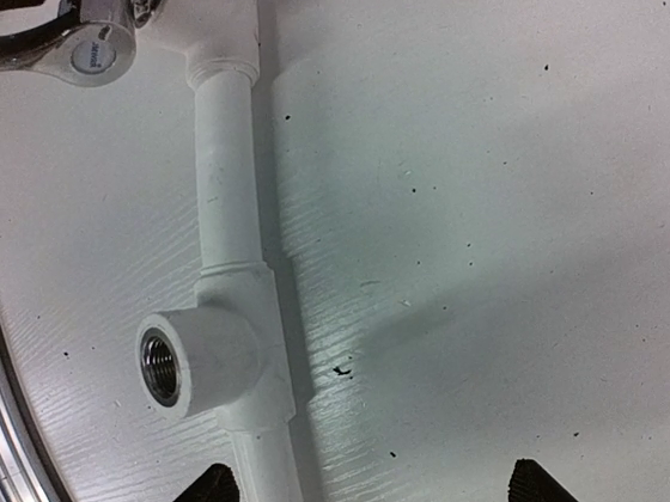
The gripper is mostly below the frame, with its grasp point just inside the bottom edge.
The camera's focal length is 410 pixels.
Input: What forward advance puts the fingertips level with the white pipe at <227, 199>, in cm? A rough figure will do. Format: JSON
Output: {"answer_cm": 9}
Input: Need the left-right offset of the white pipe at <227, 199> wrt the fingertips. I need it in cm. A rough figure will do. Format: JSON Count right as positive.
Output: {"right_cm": -6}
